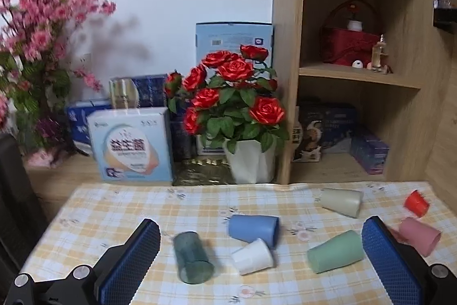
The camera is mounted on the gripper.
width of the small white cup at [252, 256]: 7.5 centimeters.
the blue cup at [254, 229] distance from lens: 50.5 centimeters.
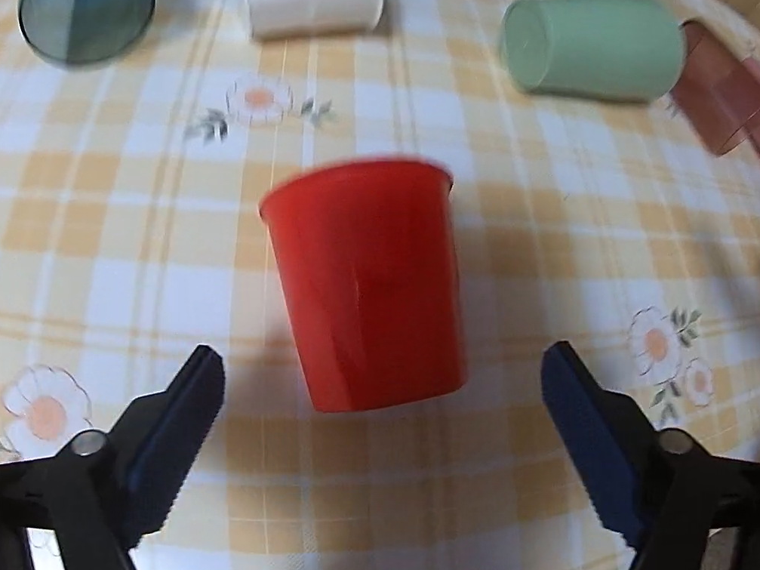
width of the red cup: 5.3 centimeters.
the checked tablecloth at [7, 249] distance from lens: 14.5 centimeters.
